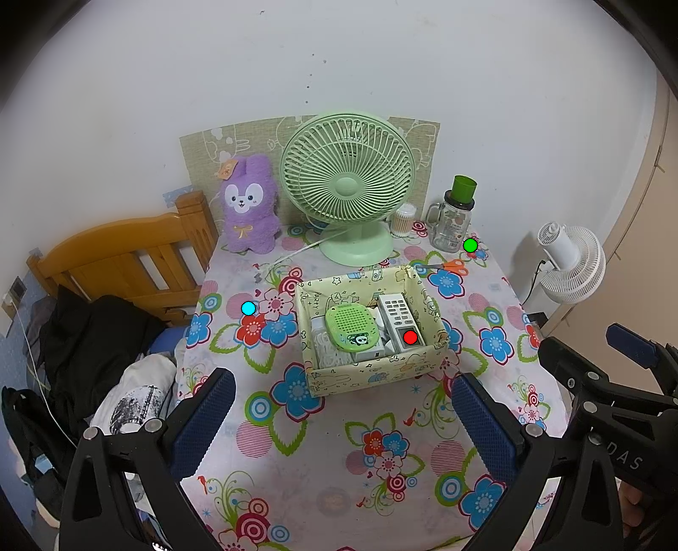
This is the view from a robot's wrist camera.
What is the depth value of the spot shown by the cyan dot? approximately 48.9 centimeters
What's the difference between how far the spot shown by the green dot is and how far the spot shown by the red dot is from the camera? approximately 23.9 centimeters
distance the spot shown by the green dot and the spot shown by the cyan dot approximately 57.1 centimeters
